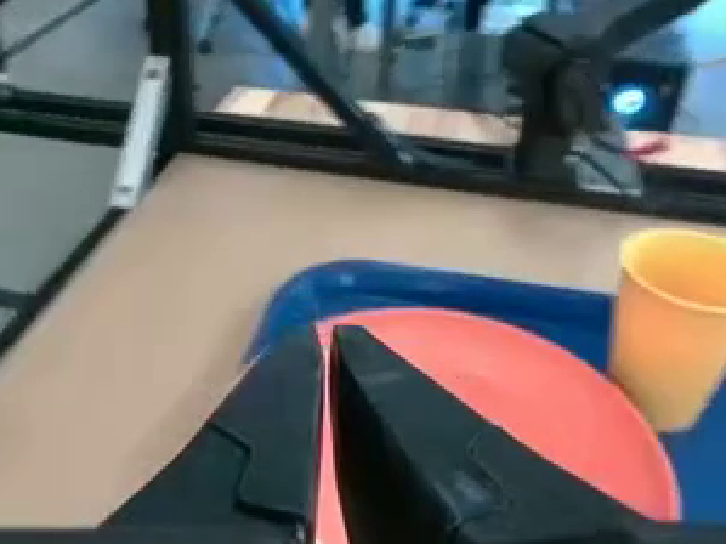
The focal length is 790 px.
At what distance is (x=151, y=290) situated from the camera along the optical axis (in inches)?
25.34

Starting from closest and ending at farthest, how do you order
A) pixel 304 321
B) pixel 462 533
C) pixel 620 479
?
pixel 462 533, pixel 620 479, pixel 304 321

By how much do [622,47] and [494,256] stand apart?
206mm

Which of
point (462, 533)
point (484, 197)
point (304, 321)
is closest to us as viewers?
point (462, 533)

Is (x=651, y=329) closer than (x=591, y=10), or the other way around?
(x=651, y=329)

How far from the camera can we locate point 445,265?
0.693 m

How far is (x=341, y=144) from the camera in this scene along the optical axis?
33.56 inches

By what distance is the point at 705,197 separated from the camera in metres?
0.784

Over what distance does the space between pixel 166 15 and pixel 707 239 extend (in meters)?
0.517

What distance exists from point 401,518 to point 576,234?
27.52 inches

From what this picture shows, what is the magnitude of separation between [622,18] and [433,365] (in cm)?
34.3

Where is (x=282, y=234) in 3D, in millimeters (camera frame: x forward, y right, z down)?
(722, -75, -35)

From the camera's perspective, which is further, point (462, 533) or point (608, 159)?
point (608, 159)

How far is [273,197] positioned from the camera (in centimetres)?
77.4

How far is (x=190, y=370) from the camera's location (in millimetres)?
569

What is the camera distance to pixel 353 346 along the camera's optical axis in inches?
3.84

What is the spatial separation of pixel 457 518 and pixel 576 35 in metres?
0.670

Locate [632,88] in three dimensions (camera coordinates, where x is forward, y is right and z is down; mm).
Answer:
(2182, 713, -494)

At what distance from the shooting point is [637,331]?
500 mm

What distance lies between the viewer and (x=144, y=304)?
628mm

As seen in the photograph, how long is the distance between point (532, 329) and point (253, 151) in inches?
14.51

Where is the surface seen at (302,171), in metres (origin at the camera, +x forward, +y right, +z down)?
(0.823, -0.066, -0.106)

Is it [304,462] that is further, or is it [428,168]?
[428,168]
